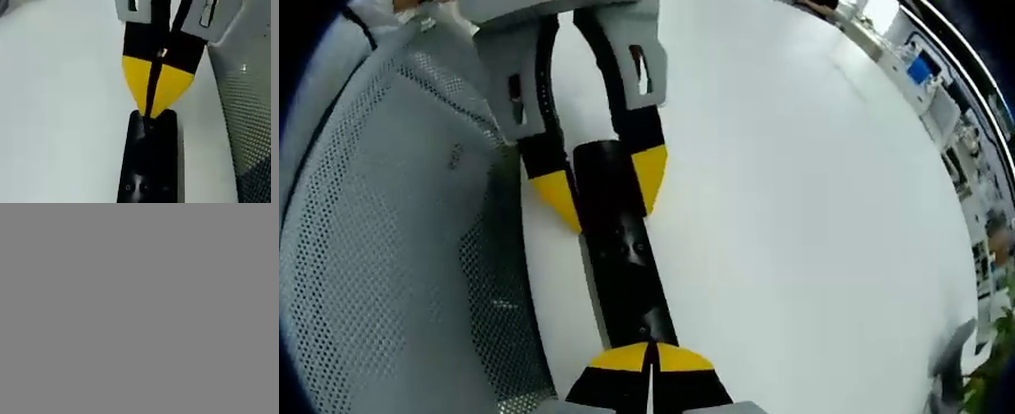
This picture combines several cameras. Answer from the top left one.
Input: The spot at pixel (x=49, y=138) nearer to the lens than the spot at pixel (x=41, y=200)? Write 1 for yes and 0 for no.
Output: 0
Input: How far from the spot at pixel (x=232, y=95) is the spot at pixel (x=43, y=142)? (in metres)
Output: Just about 0.188m.
Input: How far away from the viewer does the spot at pixel (x=232, y=95) sit? (in metres)
Output: 0.208m, roughly.
